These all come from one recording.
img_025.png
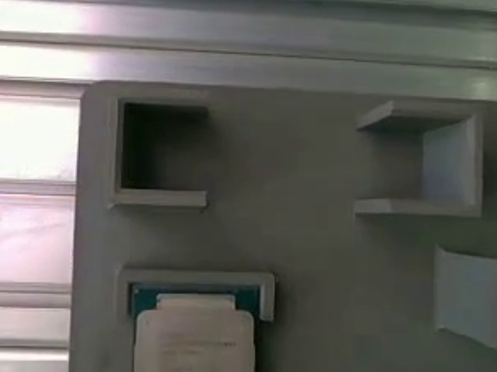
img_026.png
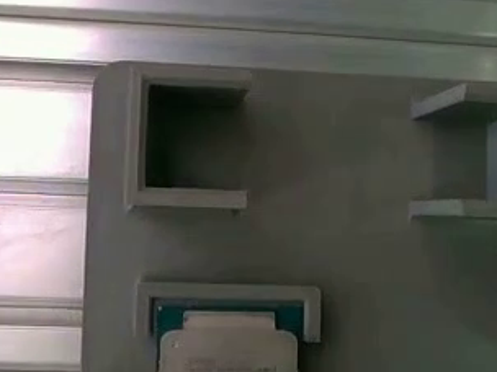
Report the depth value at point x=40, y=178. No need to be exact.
8 inches.
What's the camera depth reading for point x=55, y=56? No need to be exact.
8 inches.
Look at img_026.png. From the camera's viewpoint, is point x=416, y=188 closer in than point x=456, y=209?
No.
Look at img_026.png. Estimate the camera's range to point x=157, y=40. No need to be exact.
9 inches.
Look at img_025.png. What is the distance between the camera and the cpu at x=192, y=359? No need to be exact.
9 inches.
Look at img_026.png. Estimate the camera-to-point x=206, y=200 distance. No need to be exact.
7 inches.
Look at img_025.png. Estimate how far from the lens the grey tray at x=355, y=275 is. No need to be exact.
10 inches.
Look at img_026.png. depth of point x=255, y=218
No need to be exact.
9 inches.
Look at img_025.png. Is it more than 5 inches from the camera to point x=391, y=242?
Yes.
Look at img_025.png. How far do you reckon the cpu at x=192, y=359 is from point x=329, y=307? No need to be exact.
2 inches.
